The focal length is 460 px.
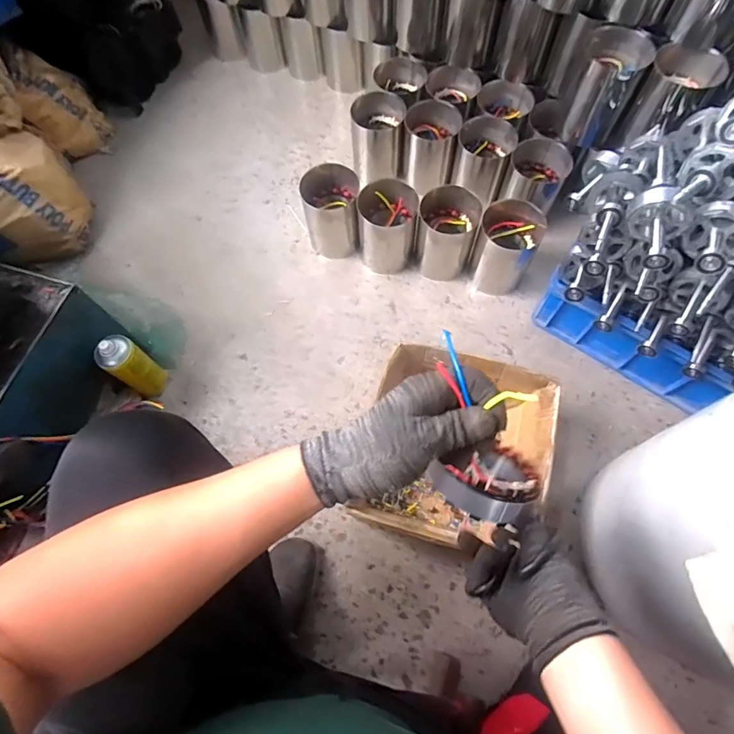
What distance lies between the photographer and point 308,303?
0.98m

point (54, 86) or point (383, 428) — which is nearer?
point (383, 428)

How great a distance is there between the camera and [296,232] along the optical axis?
1.06 metres

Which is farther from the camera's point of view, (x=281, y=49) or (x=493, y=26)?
(x=281, y=49)

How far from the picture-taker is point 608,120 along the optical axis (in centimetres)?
89.8

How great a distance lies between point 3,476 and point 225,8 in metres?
1.19

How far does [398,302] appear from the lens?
0.98m

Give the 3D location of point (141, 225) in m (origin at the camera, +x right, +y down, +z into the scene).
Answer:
(-0.523, -0.327, 1.057)

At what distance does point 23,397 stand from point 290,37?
1060 mm

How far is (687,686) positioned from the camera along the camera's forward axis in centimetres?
72.1

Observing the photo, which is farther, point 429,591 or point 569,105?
point 569,105

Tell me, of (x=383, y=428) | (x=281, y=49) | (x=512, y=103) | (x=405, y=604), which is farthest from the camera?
(x=281, y=49)

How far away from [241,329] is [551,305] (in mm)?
623

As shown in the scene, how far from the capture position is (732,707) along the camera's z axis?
68.4 cm

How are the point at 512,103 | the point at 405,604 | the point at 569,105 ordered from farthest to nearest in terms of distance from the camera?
the point at 512,103, the point at 569,105, the point at 405,604

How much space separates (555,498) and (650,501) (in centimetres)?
27.6

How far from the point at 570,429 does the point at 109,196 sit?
115.7 centimetres

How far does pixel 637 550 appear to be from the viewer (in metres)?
0.57

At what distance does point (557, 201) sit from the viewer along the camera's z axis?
101.3cm

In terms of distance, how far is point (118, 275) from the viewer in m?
1.01

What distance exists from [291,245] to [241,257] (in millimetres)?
115

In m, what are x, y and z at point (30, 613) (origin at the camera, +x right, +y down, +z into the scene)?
(-0.203, 0.149, 0.275)

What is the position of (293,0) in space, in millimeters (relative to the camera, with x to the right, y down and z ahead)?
(-175, -879, 1092)
